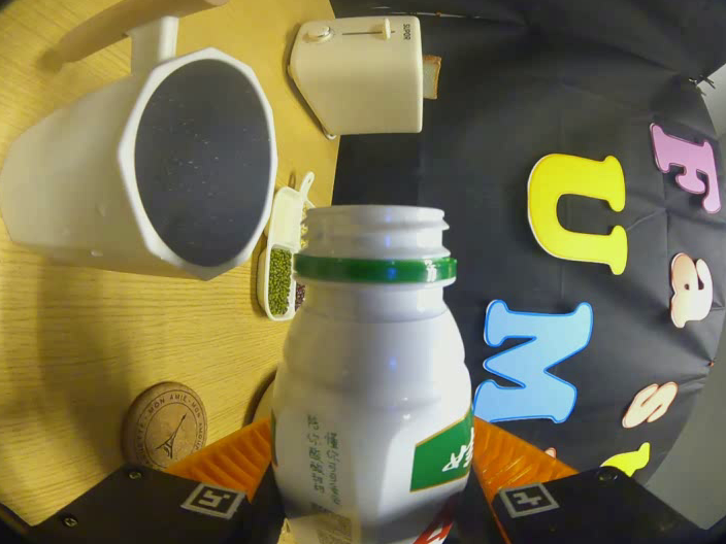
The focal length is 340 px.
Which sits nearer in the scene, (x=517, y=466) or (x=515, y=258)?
(x=517, y=466)

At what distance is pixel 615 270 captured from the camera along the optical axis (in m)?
0.697

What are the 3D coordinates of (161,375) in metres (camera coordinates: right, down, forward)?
(-0.161, 0.092, 0.222)

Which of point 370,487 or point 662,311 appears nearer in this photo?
point 370,487

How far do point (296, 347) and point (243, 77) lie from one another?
10.6 cm

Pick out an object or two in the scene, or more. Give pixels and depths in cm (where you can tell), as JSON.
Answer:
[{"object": "stamped tower", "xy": [165, 425], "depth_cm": 20.4}, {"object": "light wooden bench", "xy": [17, 337]}, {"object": "pale wooden handle", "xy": [159, 2]}, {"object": "cream toaster", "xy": [362, 75], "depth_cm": 39.0}]

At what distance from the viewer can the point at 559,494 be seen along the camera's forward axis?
0.190 feet

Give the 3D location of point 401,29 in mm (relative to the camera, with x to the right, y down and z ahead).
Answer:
(52, -415, 374)

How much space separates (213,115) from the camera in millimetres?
108

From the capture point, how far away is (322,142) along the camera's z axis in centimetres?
60.9

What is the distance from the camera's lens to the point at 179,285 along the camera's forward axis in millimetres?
253

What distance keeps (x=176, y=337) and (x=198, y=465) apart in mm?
192

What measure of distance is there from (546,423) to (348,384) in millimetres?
906

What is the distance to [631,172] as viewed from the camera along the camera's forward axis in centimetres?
69.0

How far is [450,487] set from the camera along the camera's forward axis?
0.074m

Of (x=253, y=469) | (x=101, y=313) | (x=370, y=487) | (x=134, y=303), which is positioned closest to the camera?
(x=370, y=487)

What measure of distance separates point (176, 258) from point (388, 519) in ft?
0.332

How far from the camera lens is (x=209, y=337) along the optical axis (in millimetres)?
298
